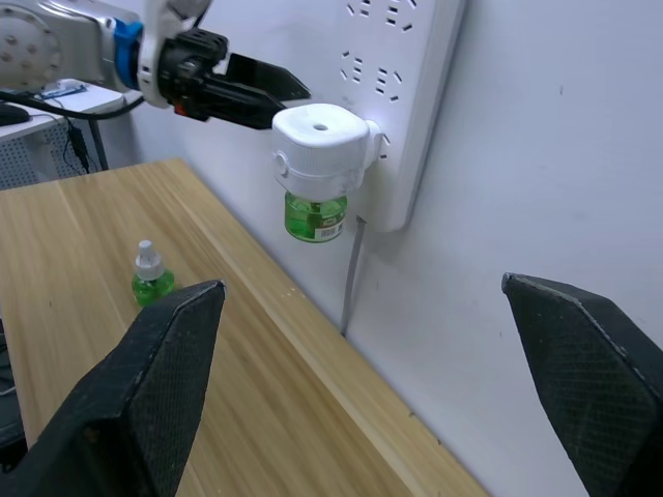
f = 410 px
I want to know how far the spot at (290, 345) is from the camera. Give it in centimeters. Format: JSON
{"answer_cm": 46.5}

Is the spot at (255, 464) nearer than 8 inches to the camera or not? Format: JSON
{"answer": false}

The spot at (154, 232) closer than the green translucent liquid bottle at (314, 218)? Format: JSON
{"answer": false}

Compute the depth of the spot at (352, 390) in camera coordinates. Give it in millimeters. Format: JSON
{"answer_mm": 429}

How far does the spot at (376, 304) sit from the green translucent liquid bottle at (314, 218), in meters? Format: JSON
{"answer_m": 0.206}

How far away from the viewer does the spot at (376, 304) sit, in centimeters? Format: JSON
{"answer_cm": 45.3}

